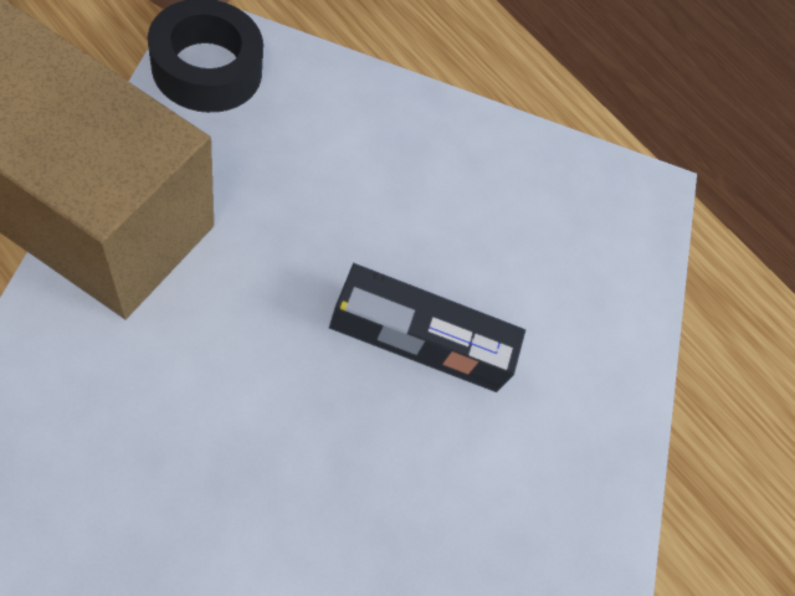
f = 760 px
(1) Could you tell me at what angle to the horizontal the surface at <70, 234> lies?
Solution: 90°
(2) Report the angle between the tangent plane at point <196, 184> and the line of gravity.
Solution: 0°
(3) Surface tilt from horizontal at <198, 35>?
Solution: 90°
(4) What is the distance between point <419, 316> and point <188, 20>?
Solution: 18.0 cm
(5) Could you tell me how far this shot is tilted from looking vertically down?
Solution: 28°
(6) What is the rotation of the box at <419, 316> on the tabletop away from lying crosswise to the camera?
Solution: 18°
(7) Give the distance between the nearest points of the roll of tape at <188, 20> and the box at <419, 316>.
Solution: 10.5 cm
